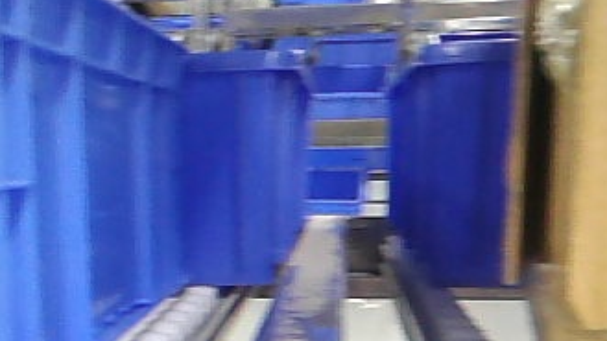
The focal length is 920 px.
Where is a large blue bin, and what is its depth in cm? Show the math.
Position in the image: (452, 102)
Opposite edges: (439, 282), (454, 41)
Size in pixels = √((454 − 439)² + (282 − 41)²) = 241 px
Actual size ≈ 17.4 cm
Distance = focal length × actual size / size in pixels = 920 × 17.4 / 241 = 66.4 cm
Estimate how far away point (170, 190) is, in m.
0.624
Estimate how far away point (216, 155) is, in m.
0.673
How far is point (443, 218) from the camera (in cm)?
68.3
